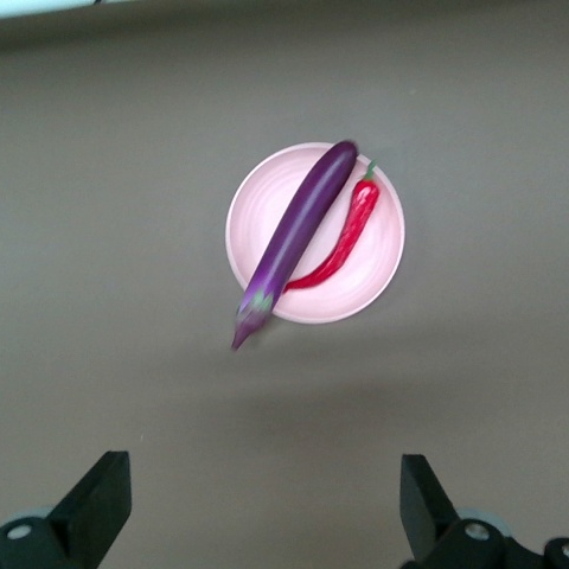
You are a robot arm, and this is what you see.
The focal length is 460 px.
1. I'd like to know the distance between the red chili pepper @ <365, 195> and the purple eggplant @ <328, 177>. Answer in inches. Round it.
They're about 2 inches apart.
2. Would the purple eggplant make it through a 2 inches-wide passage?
yes
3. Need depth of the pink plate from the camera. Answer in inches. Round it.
Depth: 21 inches.
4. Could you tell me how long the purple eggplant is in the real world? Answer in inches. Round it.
Somewhere around 10 inches.
